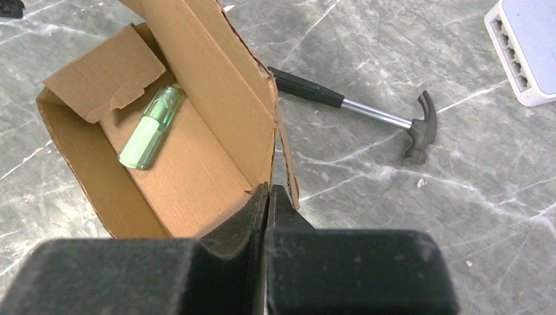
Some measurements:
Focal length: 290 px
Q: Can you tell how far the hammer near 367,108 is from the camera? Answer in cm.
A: About 26.1 cm.
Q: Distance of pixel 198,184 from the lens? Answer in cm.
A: About 26.4 cm.
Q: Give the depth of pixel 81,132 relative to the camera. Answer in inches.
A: About 10.0 in.
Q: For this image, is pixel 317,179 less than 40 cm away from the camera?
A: Yes.
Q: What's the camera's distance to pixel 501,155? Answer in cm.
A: About 25.6 cm.
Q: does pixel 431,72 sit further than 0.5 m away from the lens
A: No.
